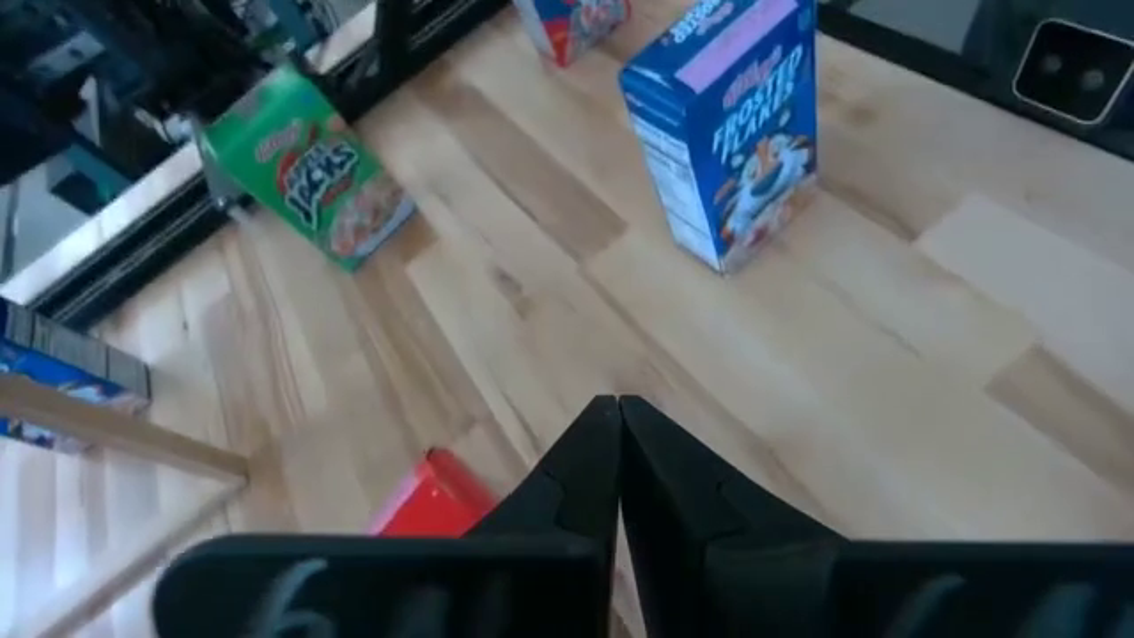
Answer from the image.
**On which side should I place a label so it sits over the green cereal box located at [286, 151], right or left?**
left

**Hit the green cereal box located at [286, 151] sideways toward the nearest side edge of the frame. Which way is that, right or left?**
left

